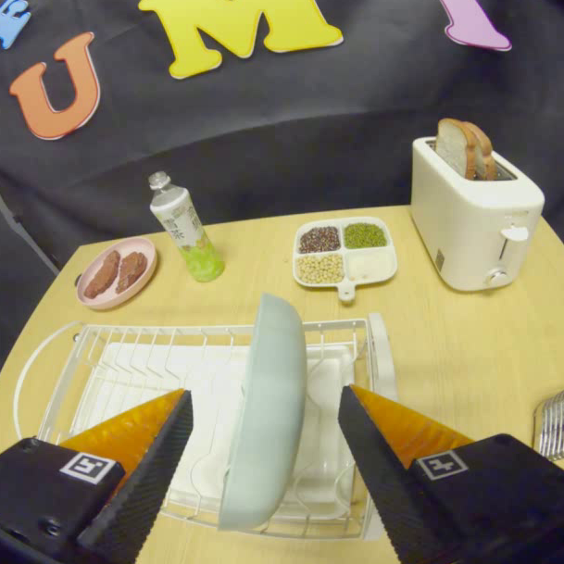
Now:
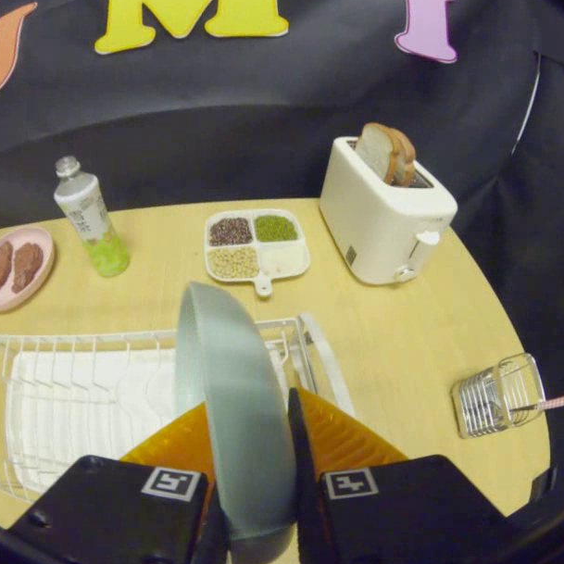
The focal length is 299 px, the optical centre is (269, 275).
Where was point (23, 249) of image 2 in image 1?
[129, 257]
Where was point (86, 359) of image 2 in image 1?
[168, 352]
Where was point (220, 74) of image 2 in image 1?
[294, 88]
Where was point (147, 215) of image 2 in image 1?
[243, 226]
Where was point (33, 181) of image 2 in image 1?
[138, 196]
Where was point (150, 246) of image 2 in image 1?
[243, 254]
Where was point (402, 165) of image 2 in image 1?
[480, 158]
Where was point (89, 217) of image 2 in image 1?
[181, 225]
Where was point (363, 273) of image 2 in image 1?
[452, 278]
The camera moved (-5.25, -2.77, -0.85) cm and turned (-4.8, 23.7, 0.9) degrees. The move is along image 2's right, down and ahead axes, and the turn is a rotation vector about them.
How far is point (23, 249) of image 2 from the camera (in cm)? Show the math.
Same point in image 1: (129, 257)
Lens distortion: too large to triangulate
Estimated depth ≈ 43.1 cm
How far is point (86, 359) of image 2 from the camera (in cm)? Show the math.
Same point in image 1: (168, 352)
Lens distortion: too large to triangulate
Estimated depth ≈ 32.6 cm
